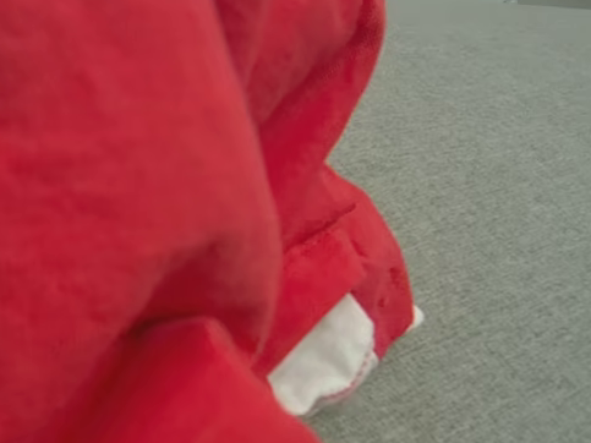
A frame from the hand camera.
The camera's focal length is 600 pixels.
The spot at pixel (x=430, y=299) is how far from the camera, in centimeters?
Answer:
18.6
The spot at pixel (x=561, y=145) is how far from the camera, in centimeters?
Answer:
30.8
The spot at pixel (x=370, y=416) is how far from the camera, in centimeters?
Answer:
14.5
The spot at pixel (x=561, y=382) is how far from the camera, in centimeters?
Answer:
18.4
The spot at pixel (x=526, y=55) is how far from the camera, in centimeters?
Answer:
38.8
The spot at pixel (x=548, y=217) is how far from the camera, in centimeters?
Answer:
25.0
